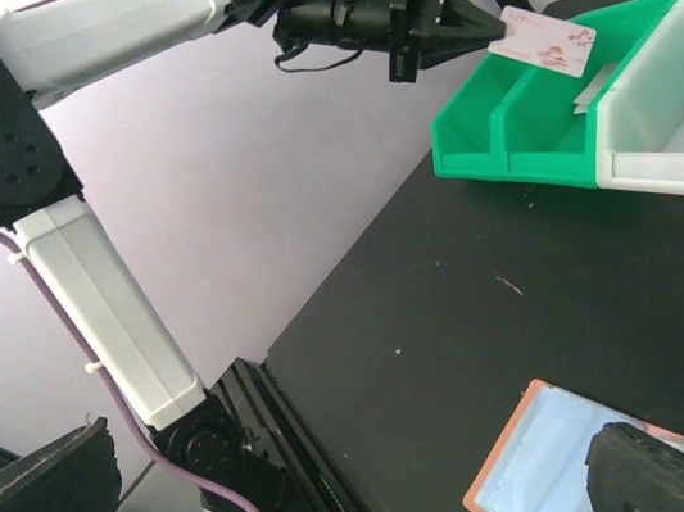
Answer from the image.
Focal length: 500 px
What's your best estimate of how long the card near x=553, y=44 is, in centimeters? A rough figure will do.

7 centimeters

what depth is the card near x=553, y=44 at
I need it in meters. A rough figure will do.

0.44 meters

